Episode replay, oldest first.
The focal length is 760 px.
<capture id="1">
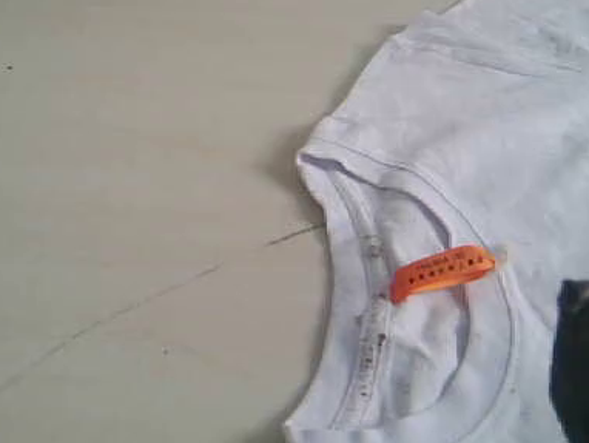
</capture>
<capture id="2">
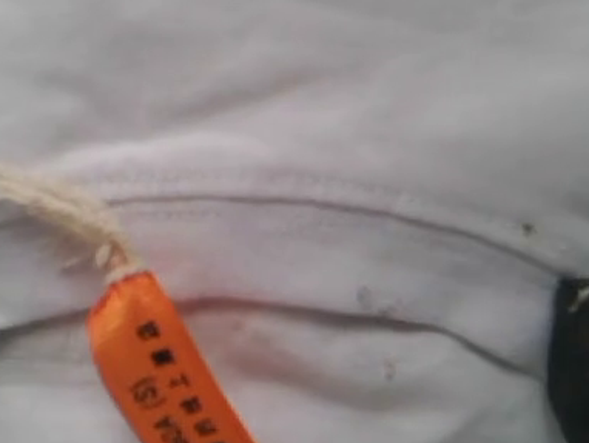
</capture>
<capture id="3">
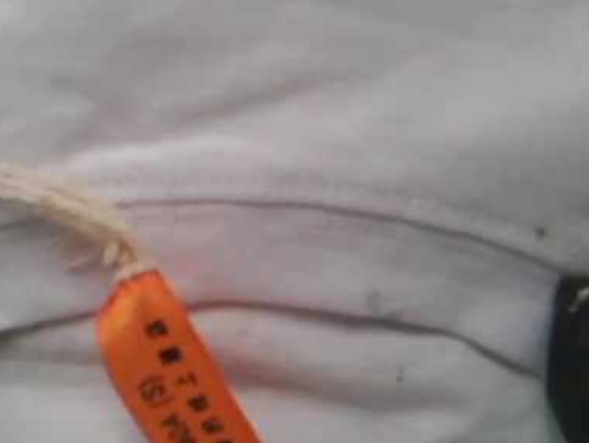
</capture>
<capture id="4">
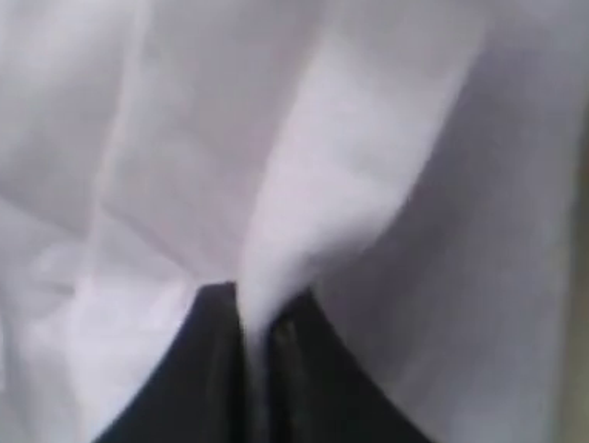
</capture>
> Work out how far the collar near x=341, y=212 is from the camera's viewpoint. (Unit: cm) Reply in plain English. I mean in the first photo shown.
About 40.3 centimeters from the camera.
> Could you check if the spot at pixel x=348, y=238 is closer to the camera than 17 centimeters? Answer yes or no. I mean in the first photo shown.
no
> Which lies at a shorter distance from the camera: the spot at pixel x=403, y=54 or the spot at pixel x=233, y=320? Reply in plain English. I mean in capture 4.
The spot at pixel x=233, y=320, it seems.
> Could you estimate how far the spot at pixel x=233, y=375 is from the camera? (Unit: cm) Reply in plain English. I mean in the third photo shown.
I'd say 12.8 centimeters.
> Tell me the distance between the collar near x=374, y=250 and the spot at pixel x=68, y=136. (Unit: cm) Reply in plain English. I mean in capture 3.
Around 5.0 centimeters, point to point.
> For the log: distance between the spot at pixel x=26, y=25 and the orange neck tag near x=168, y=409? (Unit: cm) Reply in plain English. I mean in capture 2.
Looks like 5.9 centimeters.
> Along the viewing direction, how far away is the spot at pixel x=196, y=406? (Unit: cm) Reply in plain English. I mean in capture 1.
Estimated at 31.2 centimeters.
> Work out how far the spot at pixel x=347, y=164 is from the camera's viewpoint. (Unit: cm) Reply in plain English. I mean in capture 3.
11.6 centimeters, roughly.
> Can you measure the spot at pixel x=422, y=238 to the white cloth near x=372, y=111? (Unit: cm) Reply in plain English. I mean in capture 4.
About 2.5 centimeters, straight-line.
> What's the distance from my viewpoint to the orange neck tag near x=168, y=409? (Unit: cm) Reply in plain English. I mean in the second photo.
Roughly 11.3 centimeters from the viewpoint.
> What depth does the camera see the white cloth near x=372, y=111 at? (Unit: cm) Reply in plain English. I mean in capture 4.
I'd say 13.2 centimeters.
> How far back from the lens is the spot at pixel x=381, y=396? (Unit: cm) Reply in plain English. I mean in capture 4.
Roughly 8.6 centimeters from the viewpoint.
